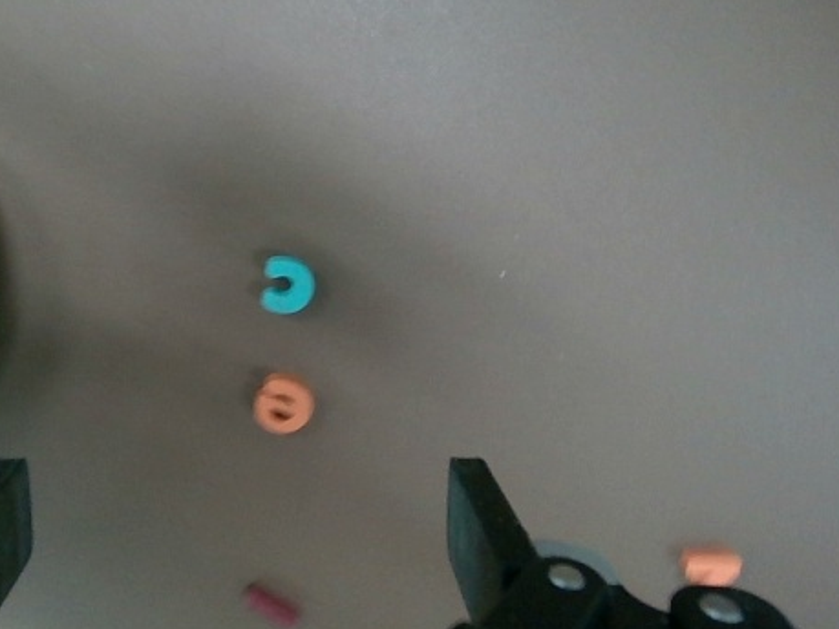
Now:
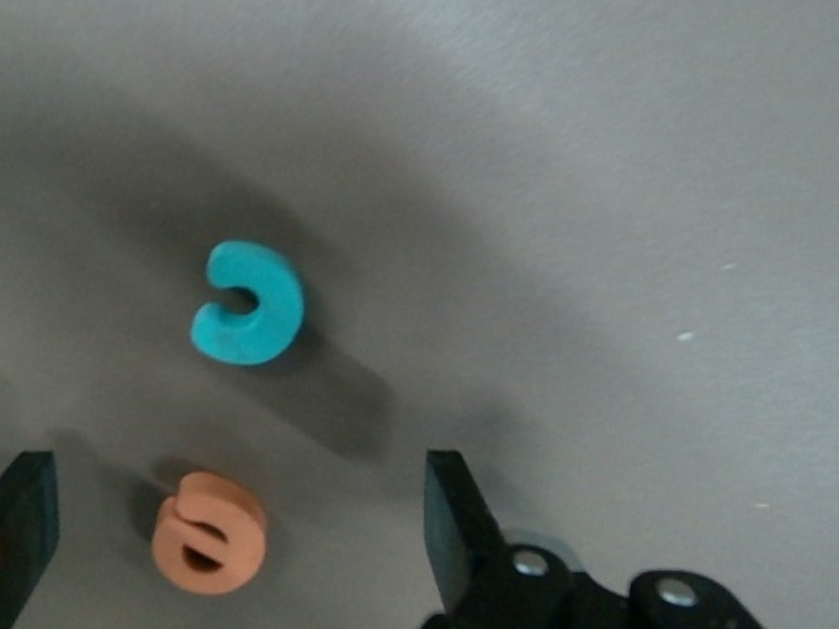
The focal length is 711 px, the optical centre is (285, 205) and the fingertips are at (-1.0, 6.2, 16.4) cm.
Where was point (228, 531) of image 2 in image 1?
[291, 398]
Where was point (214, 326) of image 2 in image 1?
[272, 297]
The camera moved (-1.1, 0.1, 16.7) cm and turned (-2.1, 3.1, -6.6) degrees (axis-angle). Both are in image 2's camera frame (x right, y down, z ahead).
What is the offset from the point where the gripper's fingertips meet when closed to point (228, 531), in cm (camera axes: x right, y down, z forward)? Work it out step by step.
In image 1: (291, 398)
Lens distortion: small
Without the rotation = (291, 398) rotated by (2.1, -3.1, 6.6) degrees = (232, 368)
Shift in y = 368 − 531 = -163 px
Pixels from centre = 368 − 205 = 163 px
Depth = (focal length × move down − pixels from centre × move ahead) ÷ shift = (711 × 0.1 − 163 × 16.7) ÷ (-163) = (71.1 − 2722.1) ÷ (-163) = -2651 ÷ (-163) = 16.3 cm
Right of the camera = (x − centre x) × depth ÷ focal length = (228 − 285) × 16.3 ÷ 711 = -1.3 cm
Down from the camera = (y − centre y) × depth ÷ focal length = (531 − 205) × 16.3 ÷ 711 = 7.5 cm
Offset = (right, down, depth) − fingertips = (-1.3, 7.5, 16.3) − (-1.0, 6.2, 16.4) = (-0.3, 1.3, -0.1) cm
Would the fingertips close on that exact spot? maybe
